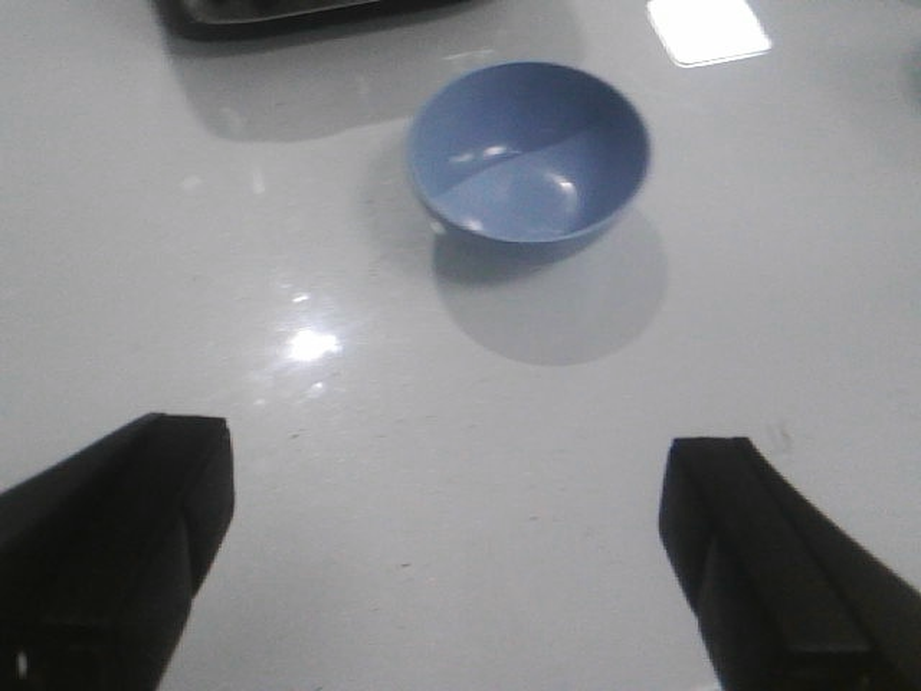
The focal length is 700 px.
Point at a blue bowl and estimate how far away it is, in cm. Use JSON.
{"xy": [528, 151], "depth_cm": 44.3}
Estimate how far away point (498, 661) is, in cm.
30.3
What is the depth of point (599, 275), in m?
0.407
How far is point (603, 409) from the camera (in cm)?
36.3
